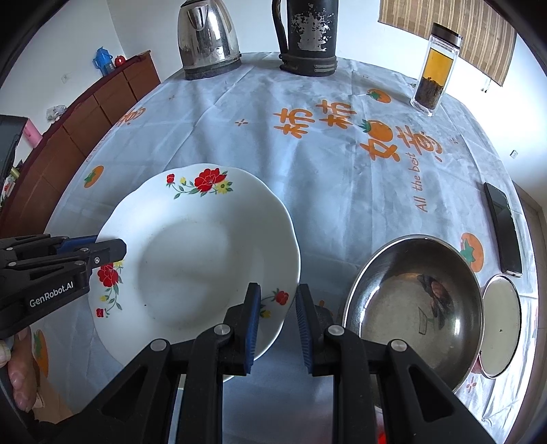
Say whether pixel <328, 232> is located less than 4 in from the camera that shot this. No
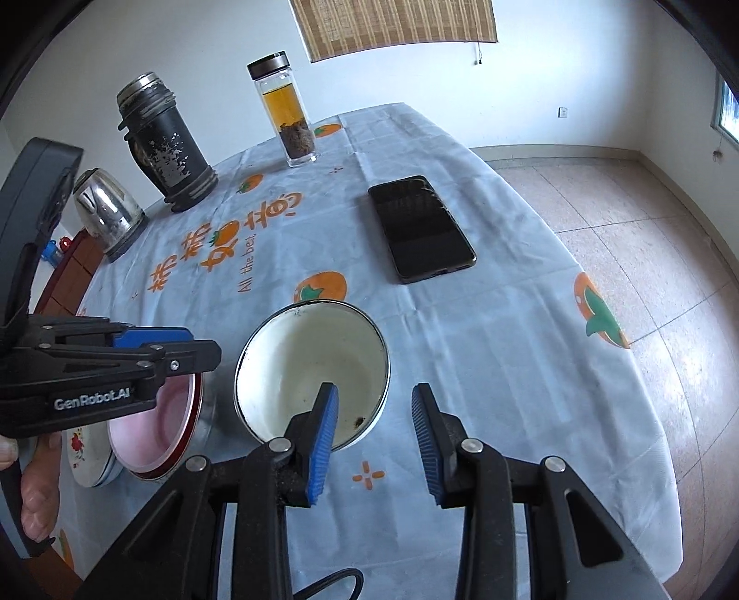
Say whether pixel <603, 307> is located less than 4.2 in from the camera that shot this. No
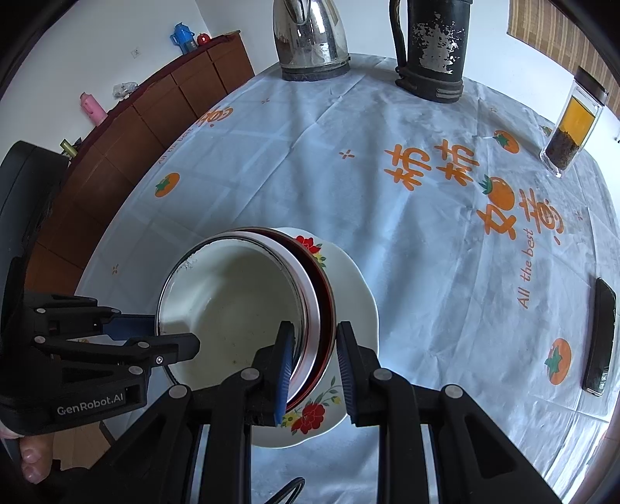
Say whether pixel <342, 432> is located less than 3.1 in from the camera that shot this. No
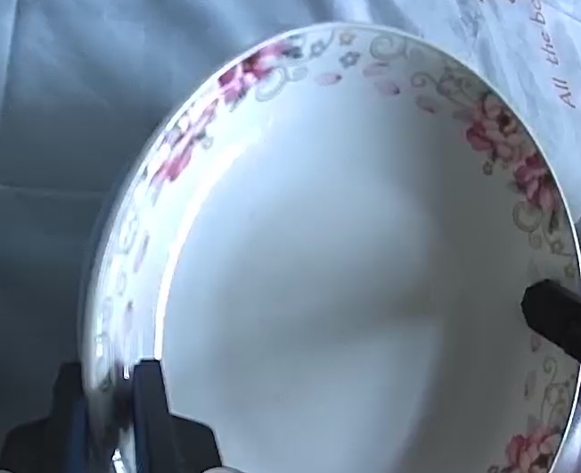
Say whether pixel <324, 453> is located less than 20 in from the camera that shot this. Yes
